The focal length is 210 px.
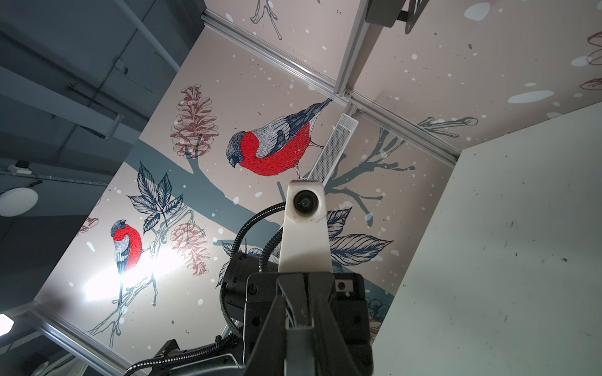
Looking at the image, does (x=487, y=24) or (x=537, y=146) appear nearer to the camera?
(x=487, y=24)

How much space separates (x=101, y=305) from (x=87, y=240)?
197mm

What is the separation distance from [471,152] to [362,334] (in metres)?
0.620

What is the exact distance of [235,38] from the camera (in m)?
0.718

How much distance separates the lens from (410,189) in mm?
692

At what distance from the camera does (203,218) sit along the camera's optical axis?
685 mm

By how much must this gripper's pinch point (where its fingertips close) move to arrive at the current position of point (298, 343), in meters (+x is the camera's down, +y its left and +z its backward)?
(0.003, 0.000, 0.019)

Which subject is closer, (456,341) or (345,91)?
(456,341)

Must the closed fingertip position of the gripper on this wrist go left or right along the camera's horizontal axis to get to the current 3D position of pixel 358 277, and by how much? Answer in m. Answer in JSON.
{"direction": "right", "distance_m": 0.051}

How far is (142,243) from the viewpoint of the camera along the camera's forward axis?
2.210ft

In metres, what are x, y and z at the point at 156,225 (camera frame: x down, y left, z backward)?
(0.124, 0.462, -0.680)

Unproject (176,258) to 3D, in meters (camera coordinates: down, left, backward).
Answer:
(0.220, 0.393, -0.670)

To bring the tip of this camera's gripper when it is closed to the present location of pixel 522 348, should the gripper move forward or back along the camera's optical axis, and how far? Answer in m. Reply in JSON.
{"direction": "forward", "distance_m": 0.187}

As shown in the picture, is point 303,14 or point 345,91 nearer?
point 303,14

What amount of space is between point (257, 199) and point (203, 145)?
0.819 ft

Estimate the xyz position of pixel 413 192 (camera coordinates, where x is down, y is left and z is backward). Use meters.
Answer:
(0.024, -0.369, -0.691)

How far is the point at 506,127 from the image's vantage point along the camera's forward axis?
50.2 centimetres

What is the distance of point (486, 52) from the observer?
398mm

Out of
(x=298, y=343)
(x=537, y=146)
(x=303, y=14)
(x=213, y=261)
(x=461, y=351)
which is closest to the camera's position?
(x=298, y=343)

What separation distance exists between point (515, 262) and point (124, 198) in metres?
0.987

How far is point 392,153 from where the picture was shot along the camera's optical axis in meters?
0.705

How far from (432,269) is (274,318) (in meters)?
0.554

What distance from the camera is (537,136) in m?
0.415

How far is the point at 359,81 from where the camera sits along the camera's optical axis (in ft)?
2.125

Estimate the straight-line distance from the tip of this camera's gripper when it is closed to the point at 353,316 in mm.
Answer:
104

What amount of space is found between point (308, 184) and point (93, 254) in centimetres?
84.9

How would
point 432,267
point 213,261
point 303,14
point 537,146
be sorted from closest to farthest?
point 537,146 → point 432,267 → point 303,14 → point 213,261
